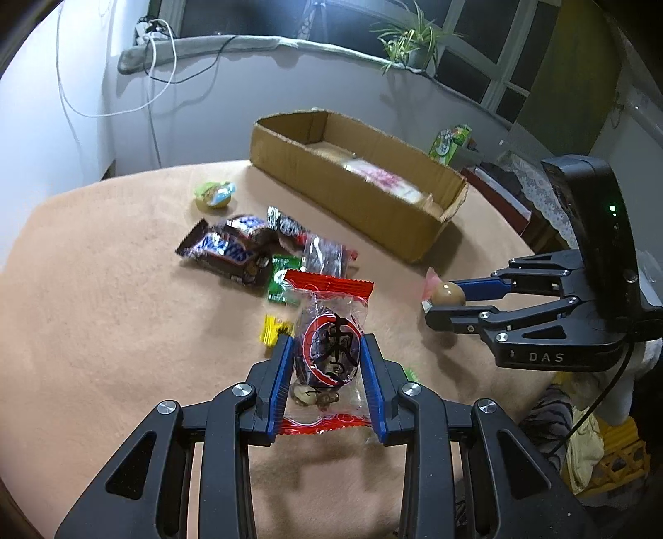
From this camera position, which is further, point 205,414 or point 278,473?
point 278,473

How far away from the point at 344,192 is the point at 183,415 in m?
0.23

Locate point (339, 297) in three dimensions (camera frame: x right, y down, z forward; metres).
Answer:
(0.006, 0.012, 0.136)

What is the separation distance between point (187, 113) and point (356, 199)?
0.60m

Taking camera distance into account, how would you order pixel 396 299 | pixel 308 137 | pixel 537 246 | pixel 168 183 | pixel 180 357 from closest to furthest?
pixel 180 357
pixel 396 299
pixel 168 183
pixel 308 137
pixel 537 246

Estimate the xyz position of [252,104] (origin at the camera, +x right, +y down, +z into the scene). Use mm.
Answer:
(-203, -462, 558)

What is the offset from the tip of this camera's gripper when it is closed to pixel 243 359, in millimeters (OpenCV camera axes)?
(-55, 20, 24)

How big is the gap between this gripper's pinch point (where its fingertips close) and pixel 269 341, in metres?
0.04

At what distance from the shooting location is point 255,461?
0.12m

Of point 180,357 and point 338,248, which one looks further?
point 338,248

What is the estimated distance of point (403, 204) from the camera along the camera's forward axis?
0.690 ft

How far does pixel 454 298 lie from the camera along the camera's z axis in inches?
6.78

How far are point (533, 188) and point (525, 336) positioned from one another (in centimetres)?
127.2

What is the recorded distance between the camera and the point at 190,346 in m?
0.15

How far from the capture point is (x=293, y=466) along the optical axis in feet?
0.39

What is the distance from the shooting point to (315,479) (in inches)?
4.51

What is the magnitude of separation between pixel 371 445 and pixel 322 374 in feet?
0.26

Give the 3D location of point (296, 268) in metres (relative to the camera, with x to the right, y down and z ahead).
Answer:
(-0.025, -0.006, 0.211)

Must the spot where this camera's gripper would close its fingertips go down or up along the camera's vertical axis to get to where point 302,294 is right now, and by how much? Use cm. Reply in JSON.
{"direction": "up", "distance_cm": 2.5}

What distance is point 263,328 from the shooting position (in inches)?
6.75

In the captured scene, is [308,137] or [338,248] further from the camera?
[308,137]

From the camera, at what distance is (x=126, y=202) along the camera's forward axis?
0.714ft

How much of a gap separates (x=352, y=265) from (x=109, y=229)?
0.836 feet

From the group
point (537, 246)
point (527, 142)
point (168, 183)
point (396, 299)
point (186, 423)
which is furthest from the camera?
point (537, 246)

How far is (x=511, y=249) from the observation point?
0.34 meters

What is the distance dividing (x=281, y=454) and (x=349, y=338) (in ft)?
0.28

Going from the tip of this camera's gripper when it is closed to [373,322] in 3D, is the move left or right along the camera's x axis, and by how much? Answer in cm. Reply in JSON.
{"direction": "right", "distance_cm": 3.7}
